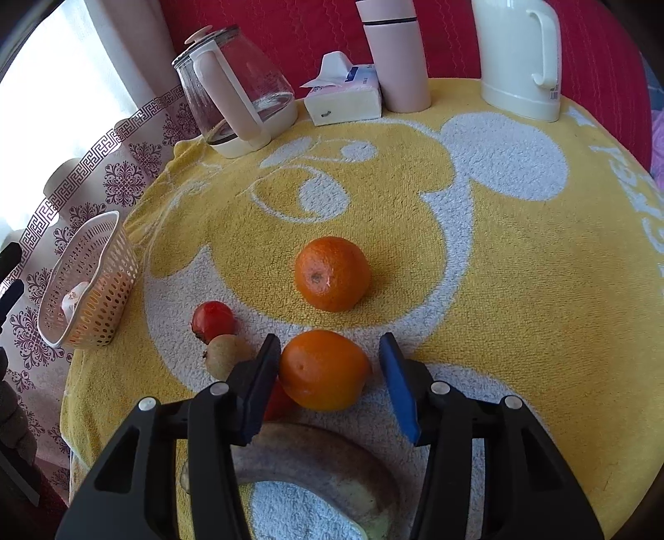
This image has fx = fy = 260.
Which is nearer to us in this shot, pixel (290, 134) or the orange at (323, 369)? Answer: orange at (323, 369)
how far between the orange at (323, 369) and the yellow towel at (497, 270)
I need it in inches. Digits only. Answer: 4.3
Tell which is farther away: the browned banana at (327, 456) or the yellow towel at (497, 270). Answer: yellow towel
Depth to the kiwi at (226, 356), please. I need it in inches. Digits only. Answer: 4.8
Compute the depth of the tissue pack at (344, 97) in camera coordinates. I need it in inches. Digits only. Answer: 9.9
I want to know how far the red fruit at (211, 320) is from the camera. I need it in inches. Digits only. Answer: 5.5
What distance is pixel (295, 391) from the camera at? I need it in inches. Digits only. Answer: 3.8
